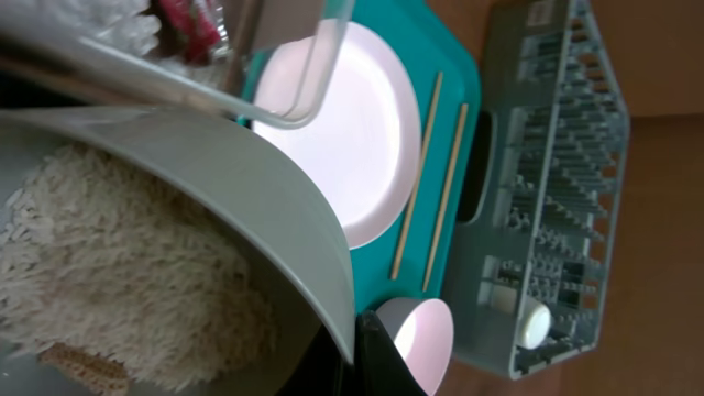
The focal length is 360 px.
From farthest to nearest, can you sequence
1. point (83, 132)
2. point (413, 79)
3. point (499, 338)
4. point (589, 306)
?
point (589, 306) > point (499, 338) > point (413, 79) > point (83, 132)

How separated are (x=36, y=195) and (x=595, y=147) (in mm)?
751

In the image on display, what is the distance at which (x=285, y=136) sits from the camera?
0.27 meters

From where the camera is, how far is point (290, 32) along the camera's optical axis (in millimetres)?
197

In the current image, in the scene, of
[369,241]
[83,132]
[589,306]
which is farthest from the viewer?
[589,306]

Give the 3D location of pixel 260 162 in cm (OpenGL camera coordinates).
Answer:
(-2.3, 0.9, -9.0)

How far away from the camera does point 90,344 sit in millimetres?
116

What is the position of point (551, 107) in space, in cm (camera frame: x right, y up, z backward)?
(23.5, 10.9, -42.0)

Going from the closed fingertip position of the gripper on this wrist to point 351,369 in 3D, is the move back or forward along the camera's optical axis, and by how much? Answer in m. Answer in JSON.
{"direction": "back", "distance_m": 0.029}

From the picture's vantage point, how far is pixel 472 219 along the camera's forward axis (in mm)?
452

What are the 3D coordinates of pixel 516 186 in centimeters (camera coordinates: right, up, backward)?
(19.7, 1.6, -42.9)

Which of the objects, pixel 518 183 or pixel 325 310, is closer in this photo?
pixel 325 310

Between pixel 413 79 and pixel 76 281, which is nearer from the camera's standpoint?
pixel 76 281

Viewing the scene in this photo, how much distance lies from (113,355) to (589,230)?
73.8 cm

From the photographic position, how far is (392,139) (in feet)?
1.15

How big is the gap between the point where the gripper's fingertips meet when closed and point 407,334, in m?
0.32

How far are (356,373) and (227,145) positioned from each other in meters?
0.06

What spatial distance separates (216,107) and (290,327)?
96 millimetres

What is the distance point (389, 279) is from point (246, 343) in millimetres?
269

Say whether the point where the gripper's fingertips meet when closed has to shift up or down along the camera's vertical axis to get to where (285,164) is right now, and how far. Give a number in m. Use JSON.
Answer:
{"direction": "up", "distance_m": 0.043}

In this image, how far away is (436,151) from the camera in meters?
0.42

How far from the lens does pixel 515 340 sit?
0.40 meters

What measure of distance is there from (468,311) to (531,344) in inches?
3.26

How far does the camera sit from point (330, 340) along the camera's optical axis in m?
0.07

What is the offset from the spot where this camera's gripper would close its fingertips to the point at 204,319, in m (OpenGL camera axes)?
(-0.052, -0.009, -0.030)

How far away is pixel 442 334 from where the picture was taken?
39.3cm

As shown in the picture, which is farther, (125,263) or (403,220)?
(403,220)
